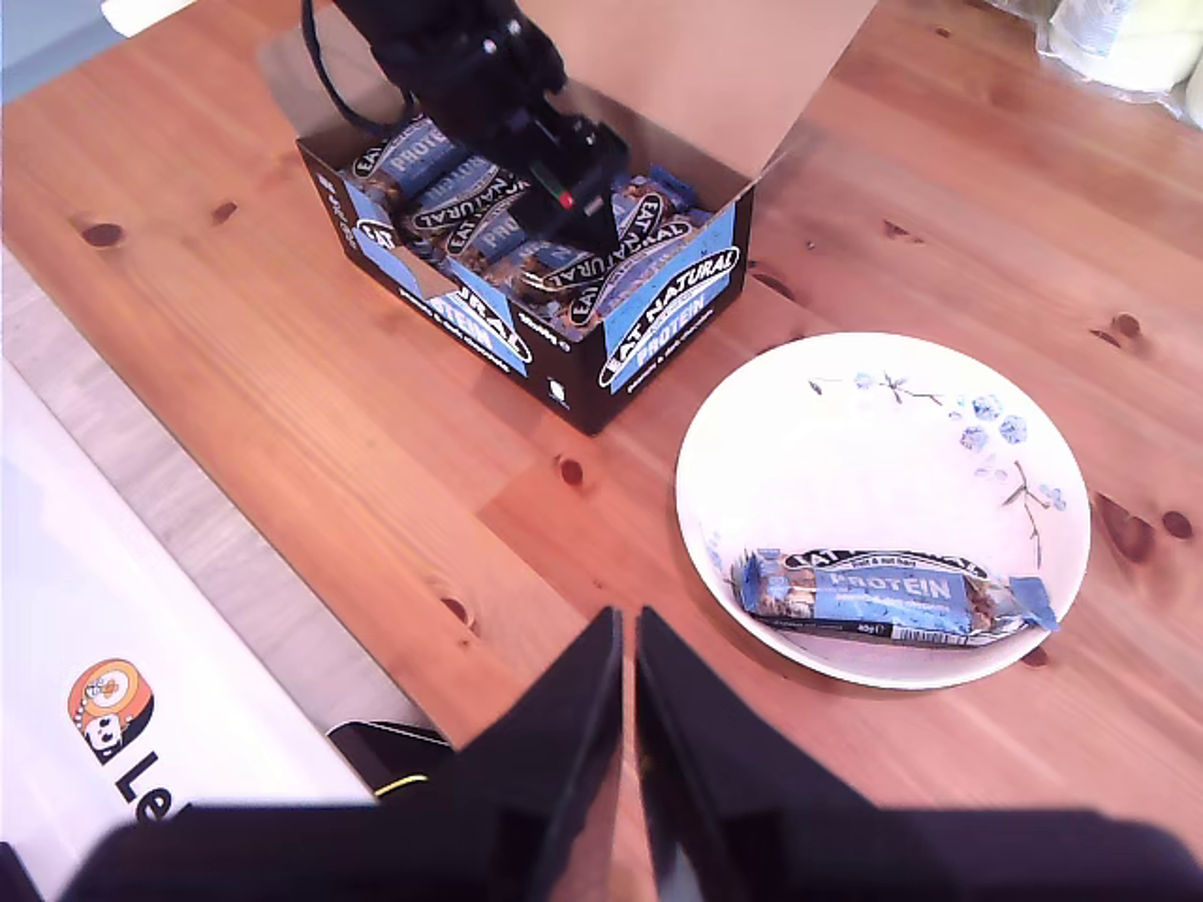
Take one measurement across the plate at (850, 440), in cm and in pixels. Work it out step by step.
Real size ≈ 19.4 cm
Edges: (683, 443), (1082, 576)
Apparent size = √((1082 - 683)² + (576 - 443)²) = 421 px
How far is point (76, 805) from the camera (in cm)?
38.2
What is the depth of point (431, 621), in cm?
43.5
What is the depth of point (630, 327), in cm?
43.9
